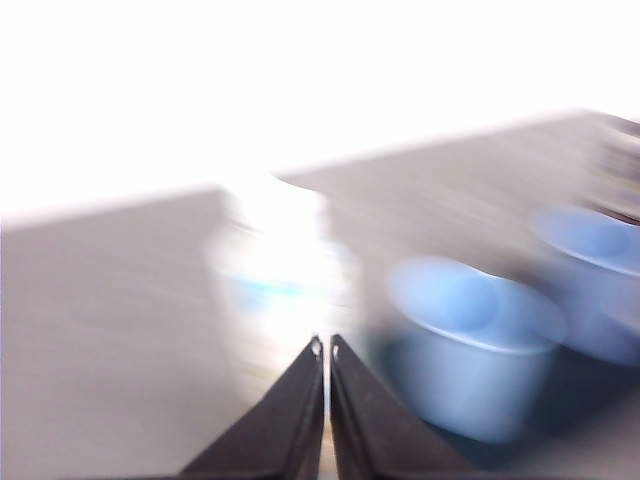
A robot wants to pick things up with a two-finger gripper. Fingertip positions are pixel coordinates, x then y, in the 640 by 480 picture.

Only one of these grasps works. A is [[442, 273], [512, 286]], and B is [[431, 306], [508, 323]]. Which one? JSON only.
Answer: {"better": "B", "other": "slips"}

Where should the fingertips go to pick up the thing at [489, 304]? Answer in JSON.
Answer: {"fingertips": [[422, 294], [540, 340]]}

